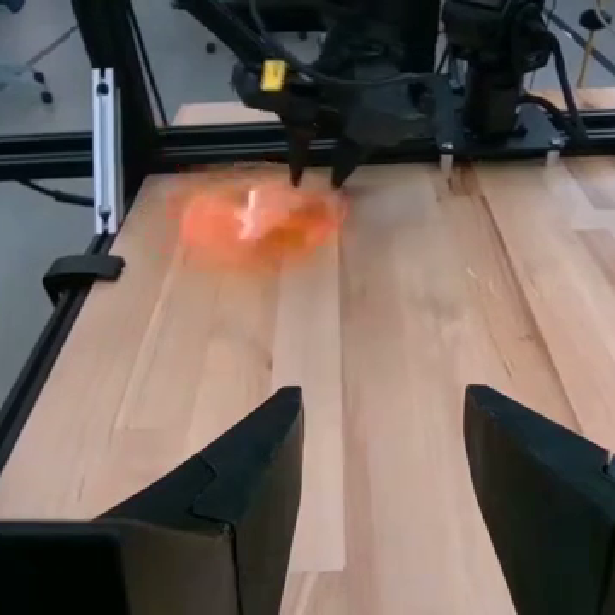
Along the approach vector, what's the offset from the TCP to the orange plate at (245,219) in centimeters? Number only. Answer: 38.9
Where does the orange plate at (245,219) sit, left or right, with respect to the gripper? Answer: left
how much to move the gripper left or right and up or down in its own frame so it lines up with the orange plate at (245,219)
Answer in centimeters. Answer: left: 9.5 / down: 4.0
